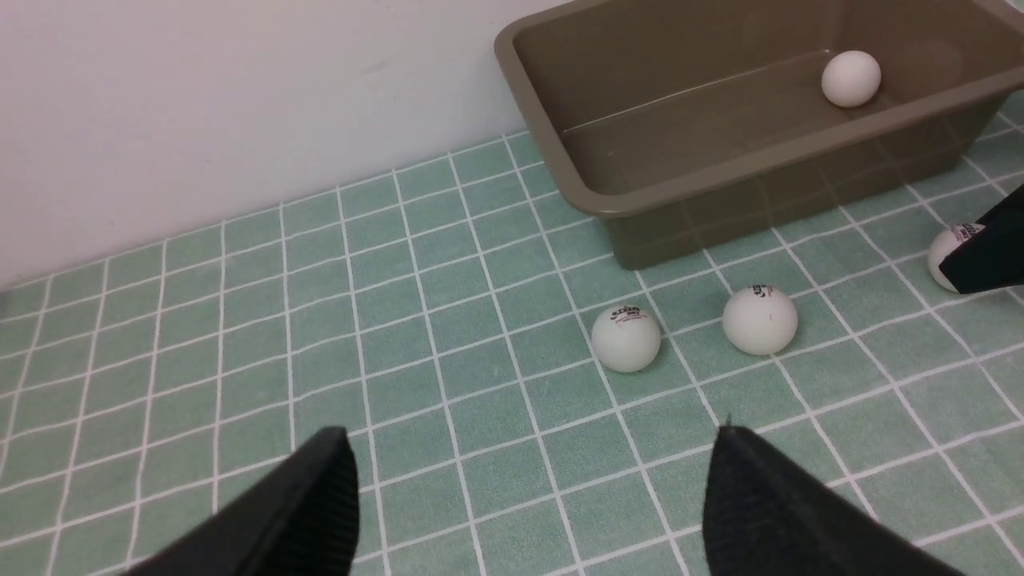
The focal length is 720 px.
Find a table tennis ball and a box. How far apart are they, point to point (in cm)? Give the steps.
Table tennis ball: at (758, 317), depth ≈ 39.9 cm
Box: at (698, 145), depth ≈ 55.0 cm
Difference in the image plane ≈ 12.7 cm
Depth difference = 55.0 − 39.9 = 15.1 cm
Straight-line distance = √(difference in the image plane² + depth difference²) = √(12.7² + 15.1²) = 19.7 cm
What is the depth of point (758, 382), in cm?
41.3
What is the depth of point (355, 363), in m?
0.47
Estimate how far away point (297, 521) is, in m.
0.09
